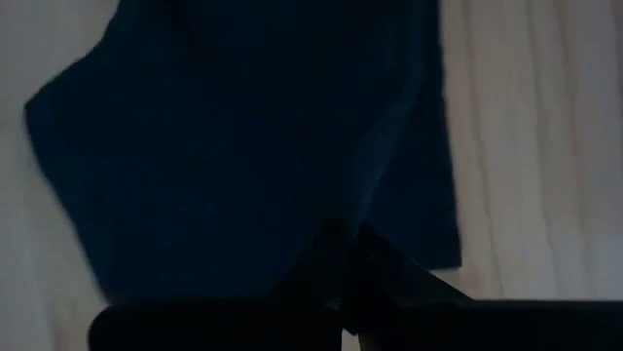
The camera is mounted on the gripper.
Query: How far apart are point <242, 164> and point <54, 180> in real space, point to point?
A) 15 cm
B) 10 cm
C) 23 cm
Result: B)
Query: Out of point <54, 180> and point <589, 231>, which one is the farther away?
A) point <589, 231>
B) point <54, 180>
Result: A)
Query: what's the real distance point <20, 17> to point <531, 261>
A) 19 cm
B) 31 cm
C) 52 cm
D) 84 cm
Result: B)
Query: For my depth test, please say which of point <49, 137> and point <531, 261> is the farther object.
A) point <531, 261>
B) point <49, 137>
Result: A)
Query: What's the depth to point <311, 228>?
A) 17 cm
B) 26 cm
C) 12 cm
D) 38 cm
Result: A)
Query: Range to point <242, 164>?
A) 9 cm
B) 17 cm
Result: B)
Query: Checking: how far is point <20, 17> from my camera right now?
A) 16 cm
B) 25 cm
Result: A)
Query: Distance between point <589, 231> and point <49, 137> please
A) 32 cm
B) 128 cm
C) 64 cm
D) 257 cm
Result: A)
